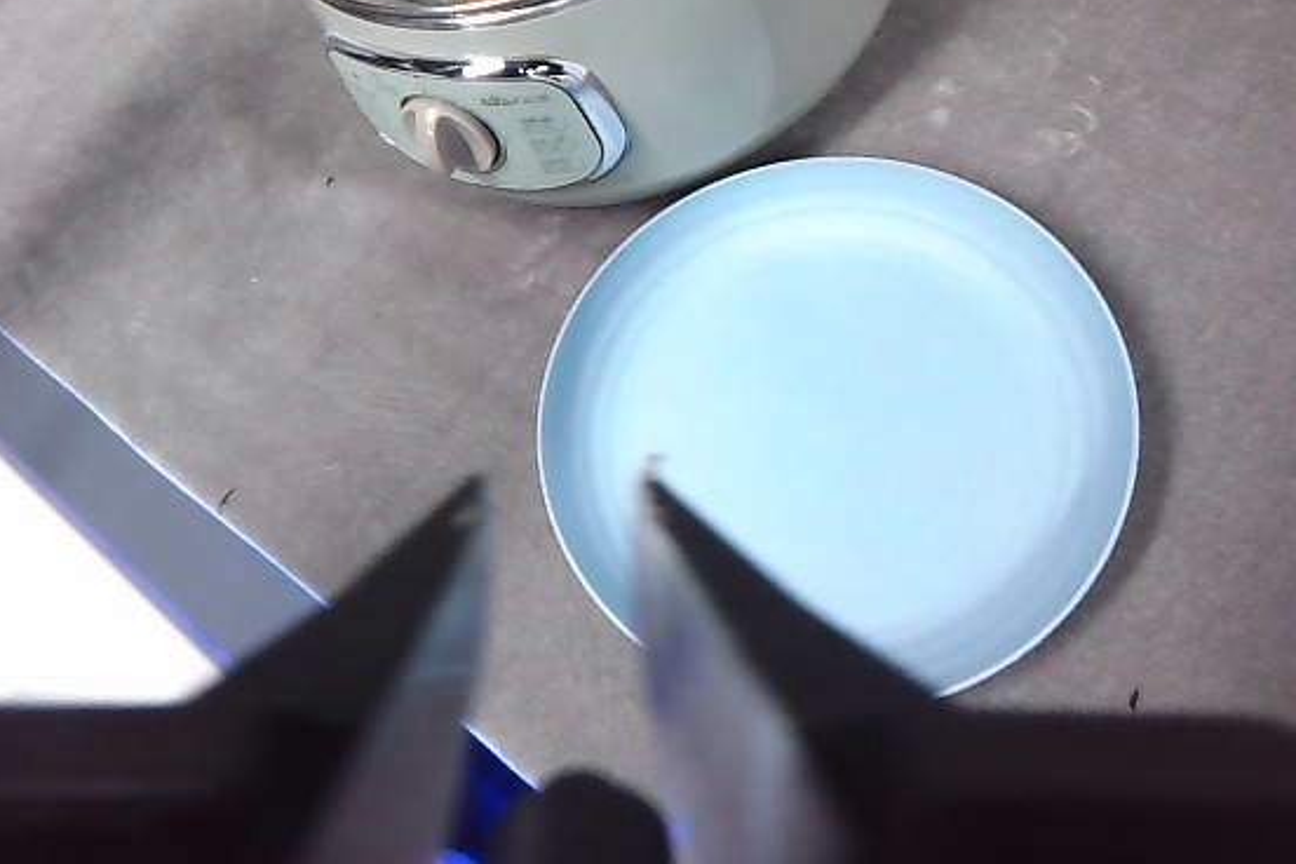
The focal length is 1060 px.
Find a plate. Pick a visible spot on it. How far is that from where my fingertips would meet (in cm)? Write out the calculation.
Where the fingertips would meet: pixel (562, 501), depth ≈ 13.4 cm
Plate: pixel (860, 358), depth ≈ 38.5 cm
Forward = object depth - fingertip depth = 38.5 - 13.4 = 25.1 cm
Right of the fingertips ≈ 10.8 cm
Down from the fingertips ≈ -0.4 cm
Total distance = √(forward² + right² + down²) = √(25.1² + 10.8² + (-0.4)²) = 27.3 cm
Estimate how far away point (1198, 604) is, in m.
0.32
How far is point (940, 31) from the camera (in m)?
0.44
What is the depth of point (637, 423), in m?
0.40
